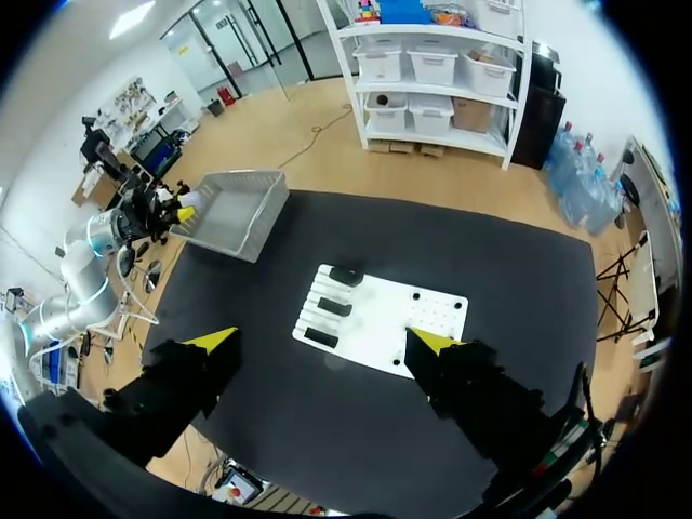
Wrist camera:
Input: How far away does point (x=195, y=111) sit from the point where this was shot?
Output: 3.46 m
Input: How far away does point (x=402, y=109) sit from the point where this was shot?
Output: 1.26 m
Input: How far away does point (x=399, y=250) sit from the point where this was shot?
Output: 0.44 m
